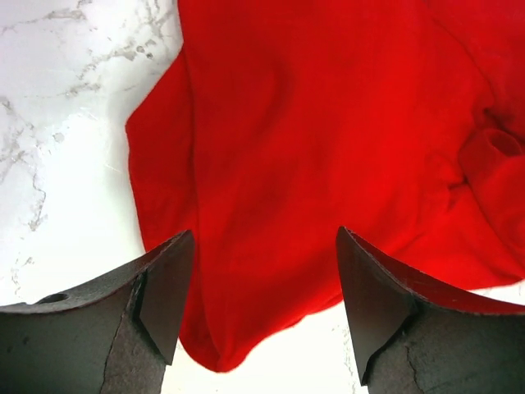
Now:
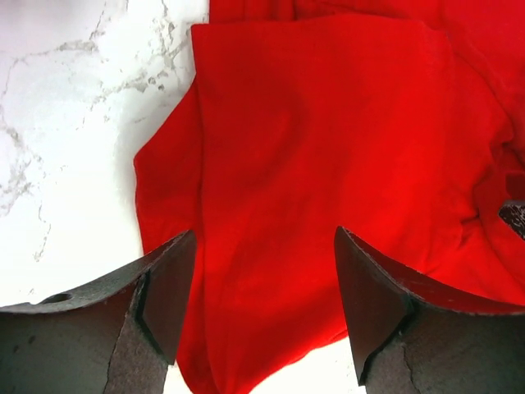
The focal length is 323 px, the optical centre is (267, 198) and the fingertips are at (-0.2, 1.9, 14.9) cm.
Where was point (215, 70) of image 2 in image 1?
[202, 37]
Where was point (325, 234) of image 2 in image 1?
[317, 199]
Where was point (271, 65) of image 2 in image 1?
[256, 30]
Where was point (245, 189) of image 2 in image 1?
[236, 155]
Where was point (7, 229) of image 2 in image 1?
[2, 198]
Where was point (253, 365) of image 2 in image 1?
[251, 327]
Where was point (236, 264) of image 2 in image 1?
[230, 231]
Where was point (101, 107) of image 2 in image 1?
[91, 75]
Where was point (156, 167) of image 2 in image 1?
[147, 132]
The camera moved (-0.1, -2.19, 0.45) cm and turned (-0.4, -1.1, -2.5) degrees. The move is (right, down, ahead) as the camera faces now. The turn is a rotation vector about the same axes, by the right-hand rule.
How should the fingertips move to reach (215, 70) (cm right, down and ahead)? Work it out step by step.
Match in image 1: (202, 37)
Lens distortion: small
With the camera's turn undone = (202, 37) rotated by (0.4, 1.1, 2.5) degrees = (215, 32)
Parallax in y = 32 - 70 = -38 px
Pixels from centre = 32 - 198 = -166 px
Depth = (focal length * move down - pixels from centre * move ahead) / parallax = (323 * (-2.19) - (-166) * 0.45) / (-38) = (-707.37 - (-74.7)) / (-38) = -632.67 / (-38) = 16.6 cm
Right of the camera = (x - centre x) * depth / focal length = (215 - 267) * 16.6 / 323 = -2.7 cm
Down from the camera = (y - centre y) * depth / focal length = (70 - 198) * 16.6 / 323 = -6.6 cm
From the fingertips = (right, down, depth) - fingertips = (-2.7, -6.6, 16.6) - (-0.2, 1.9, 14.9) = (-2.5, -8.5, 1.7) cm
Between the fingers? no
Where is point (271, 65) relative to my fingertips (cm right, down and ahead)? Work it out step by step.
Match in image 1: (256, 30)
Lens distortion: small
With the camera's turn undone = (256, 30) rotated by (0.4, 1.1, 2.5) degrees = (270, 27)
Parallax in y = 27 - 65 = -38 px
Pixels from centre = 27 - 198 = -171 px
Depth = (focal length * move down - pixels from centre * move ahead) / parallax = (323 * (-2.19) - (-171) * 0.45) / (-38) = (-707.37 - (-76.95)) / (-38) = -630.42 / (-38) = 16.6 cm
Right of the camera = (x - centre x) * depth / focal length = (271 - 267) * 16.6 / 323 = 0.2 cm
Down from the camera = (y - centre y) * depth / focal length = (65 - 198) * 16.6 / 323 = -6.8 cm
From the fingertips = (right, down, depth) - fingertips = (0.2, -6.8, 16.6) - (-0.2, 1.9, 14.9) = (0.4, -8.7, 1.7) cm
Between the fingers? no
